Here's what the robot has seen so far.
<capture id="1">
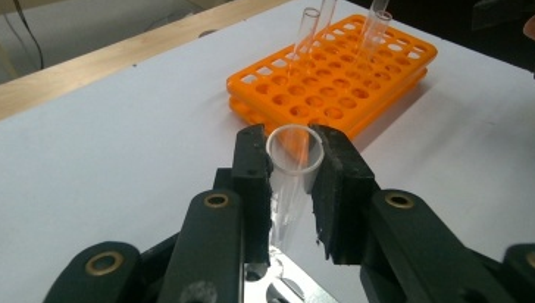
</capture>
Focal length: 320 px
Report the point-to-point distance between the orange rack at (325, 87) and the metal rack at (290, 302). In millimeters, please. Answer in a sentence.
distance from the orange rack at (325, 87) to the metal rack at (290, 302) is roughly 220 mm
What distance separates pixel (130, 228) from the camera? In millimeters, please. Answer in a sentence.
In this image, the depth of pixel (130, 228) is roughly 254 mm.
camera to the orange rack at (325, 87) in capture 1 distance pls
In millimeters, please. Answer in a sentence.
The z-distance from the camera to the orange rack at (325, 87) in capture 1 is 321 mm.
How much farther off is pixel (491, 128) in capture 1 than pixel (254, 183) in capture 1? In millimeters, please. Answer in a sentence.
The range offset of pixel (491, 128) in capture 1 beyond pixel (254, 183) in capture 1 is 291 mm.
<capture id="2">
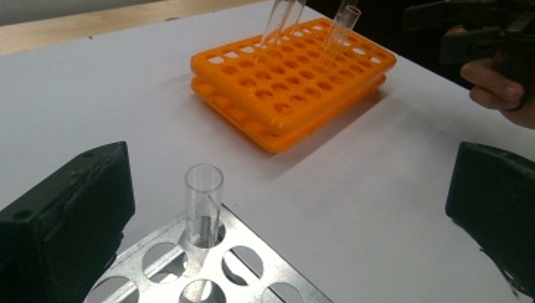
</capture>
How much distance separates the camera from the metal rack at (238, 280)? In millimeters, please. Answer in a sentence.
The picture puts the metal rack at (238, 280) at a depth of 138 mm.
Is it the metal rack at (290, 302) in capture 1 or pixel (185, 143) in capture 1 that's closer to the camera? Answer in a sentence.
For the metal rack at (290, 302) in capture 1 versus pixel (185, 143) in capture 1, closer to the camera is the metal rack at (290, 302) in capture 1.
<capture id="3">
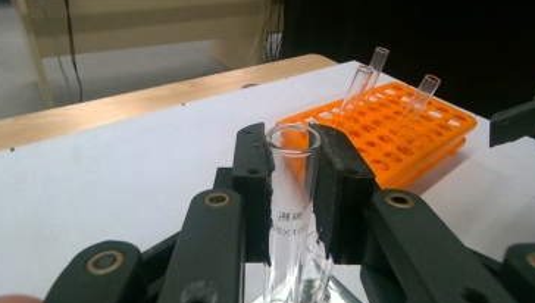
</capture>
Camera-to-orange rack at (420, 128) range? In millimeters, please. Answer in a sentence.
The range from the camera to the orange rack at (420, 128) is 367 mm.
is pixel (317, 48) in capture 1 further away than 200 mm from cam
yes
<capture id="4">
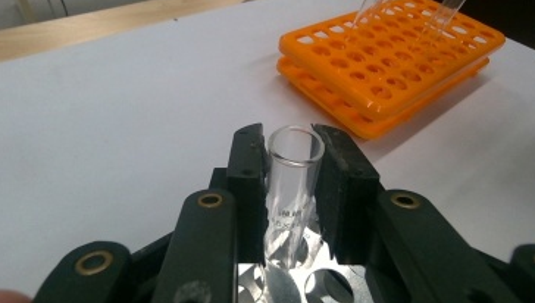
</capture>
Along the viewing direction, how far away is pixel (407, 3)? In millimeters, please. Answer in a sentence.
In this image, the depth of pixel (407, 3) is roughly 392 mm.
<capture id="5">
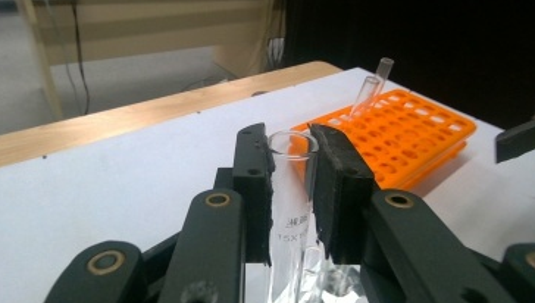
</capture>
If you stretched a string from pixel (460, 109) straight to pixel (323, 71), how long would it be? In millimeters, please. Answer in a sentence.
In the real scene, pixel (460, 109) and pixel (323, 71) are separated by 673 mm, point to point.
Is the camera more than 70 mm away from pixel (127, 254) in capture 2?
yes
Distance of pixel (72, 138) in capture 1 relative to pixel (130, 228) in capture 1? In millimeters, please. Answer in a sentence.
Pixel (130, 228) in capture 1 and pixel (72, 138) in capture 1 are 129 mm apart.
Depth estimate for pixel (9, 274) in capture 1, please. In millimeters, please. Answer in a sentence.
The z-distance from the camera to pixel (9, 274) in capture 1 is 223 mm.
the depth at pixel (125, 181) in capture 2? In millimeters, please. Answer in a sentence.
The camera is separated from pixel (125, 181) in capture 2 by 82 mm.
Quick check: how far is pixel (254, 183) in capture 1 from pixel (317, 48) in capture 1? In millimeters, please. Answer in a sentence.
The direct distance between pixel (254, 183) in capture 1 and pixel (317, 48) in capture 1 works out to 327 mm.
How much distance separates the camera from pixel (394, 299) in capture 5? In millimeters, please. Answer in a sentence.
Pixel (394, 299) in capture 5 sits 70 mm from the camera.
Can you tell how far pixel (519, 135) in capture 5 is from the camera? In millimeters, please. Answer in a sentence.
From the lens, pixel (519, 135) in capture 5 is about 266 mm away.
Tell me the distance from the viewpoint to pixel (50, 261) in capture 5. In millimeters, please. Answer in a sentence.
The depth of pixel (50, 261) in capture 5 is 249 mm.
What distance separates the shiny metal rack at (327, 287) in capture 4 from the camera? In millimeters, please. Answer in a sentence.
Looking through the camera, the shiny metal rack at (327, 287) in capture 4 is about 103 mm away.
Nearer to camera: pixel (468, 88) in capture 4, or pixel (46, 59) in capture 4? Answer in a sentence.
When pixel (468, 88) in capture 4 and pixel (46, 59) in capture 4 are compared by distance to the camera, the closer is pixel (46, 59) in capture 4.
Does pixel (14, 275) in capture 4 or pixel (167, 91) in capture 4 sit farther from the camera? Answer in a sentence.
When pixel (14, 275) in capture 4 and pixel (167, 91) in capture 4 are compared by camera distance, the farther is pixel (167, 91) in capture 4.
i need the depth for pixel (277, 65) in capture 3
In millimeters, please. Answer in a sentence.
The depth at pixel (277, 65) in capture 3 is 656 mm.
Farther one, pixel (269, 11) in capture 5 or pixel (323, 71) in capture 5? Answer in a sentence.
Looking at pixel (269, 11) in capture 5 and pixel (323, 71) in capture 5, the one further back is pixel (269, 11) in capture 5.
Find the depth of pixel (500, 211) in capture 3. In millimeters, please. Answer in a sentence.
Pixel (500, 211) in capture 3 has a depth from the camera of 345 mm.
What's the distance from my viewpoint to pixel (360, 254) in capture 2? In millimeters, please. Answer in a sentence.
Seen from the camera, pixel (360, 254) in capture 2 lies at a depth of 249 mm.
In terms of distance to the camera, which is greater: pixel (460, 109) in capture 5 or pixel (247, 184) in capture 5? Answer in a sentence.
Between pixel (460, 109) in capture 5 and pixel (247, 184) in capture 5, the object deeper in the scene is pixel (460, 109) in capture 5.
